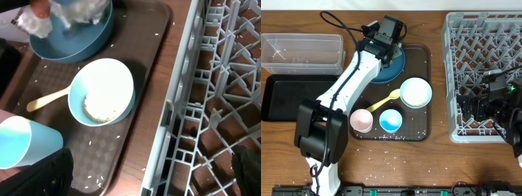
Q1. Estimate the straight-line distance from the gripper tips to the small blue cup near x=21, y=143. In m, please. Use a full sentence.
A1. The small blue cup near x=21, y=143 is located 0.323 m from the end effector's fingertips.

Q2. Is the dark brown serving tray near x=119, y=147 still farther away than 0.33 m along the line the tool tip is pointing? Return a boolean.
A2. false

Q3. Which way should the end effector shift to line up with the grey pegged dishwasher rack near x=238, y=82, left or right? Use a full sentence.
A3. In the photo, the grey pegged dishwasher rack near x=238, y=82 is found to the right of the gripper.

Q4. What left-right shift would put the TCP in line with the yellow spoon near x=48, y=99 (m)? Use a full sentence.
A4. Measured left/right from the fingertips, the yellow spoon near x=48, y=99 sits 0.214 m left.

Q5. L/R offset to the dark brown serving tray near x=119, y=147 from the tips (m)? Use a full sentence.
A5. The side-to-side move that centers the gripper on the dark brown serving tray near x=119, y=147 is 0.052 m left.

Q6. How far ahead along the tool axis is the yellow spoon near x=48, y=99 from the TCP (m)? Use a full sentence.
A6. The approach-axis offset between the TCP and the yellow spoon near x=48, y=99 is 0.261 m.

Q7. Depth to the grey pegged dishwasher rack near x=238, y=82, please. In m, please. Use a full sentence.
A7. The camera sees the grey pegged dishwasher rack near x=238, y=82 at a depth of 0.276 m.

